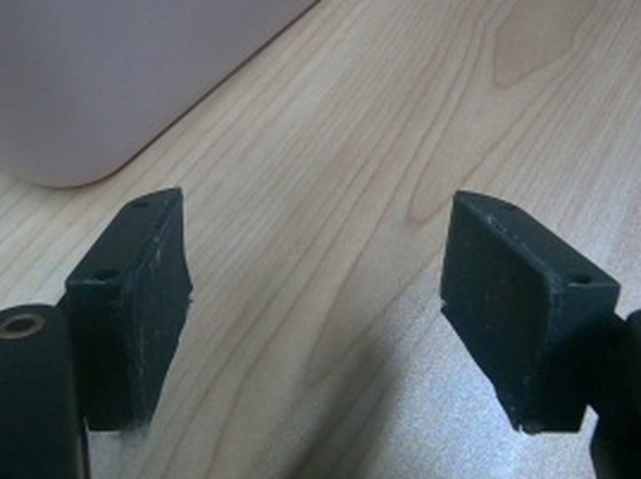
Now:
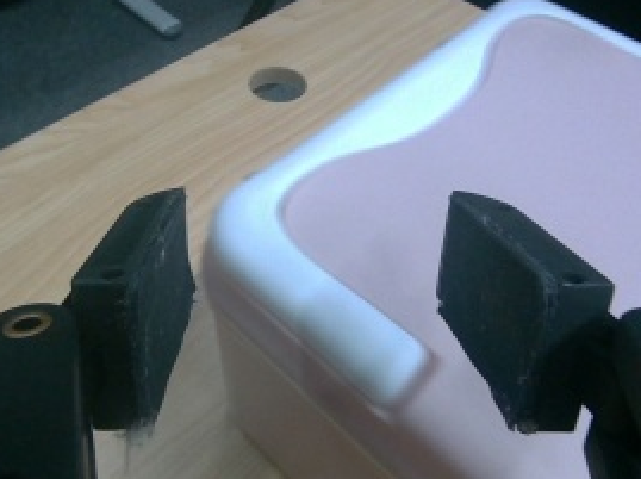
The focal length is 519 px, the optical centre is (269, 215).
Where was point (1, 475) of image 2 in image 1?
on the gripper
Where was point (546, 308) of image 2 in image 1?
on the gripper
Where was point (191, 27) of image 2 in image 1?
out of view
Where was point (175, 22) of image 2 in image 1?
out of view
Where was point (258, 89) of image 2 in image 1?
out of view
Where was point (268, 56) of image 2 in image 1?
out of view
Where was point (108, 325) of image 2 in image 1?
on the gripper
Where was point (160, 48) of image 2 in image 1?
out of view
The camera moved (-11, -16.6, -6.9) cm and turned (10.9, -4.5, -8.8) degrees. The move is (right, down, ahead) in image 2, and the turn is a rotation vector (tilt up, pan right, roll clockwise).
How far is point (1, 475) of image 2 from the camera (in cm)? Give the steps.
Same point in image 1: it moves with the camera, so can't triangulate
Depth ≈ 4.7 cm
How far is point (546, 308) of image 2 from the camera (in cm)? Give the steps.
Same point in image 1: it moves with the camera, so can't triangulate
Depth ≈ 7.2 cm
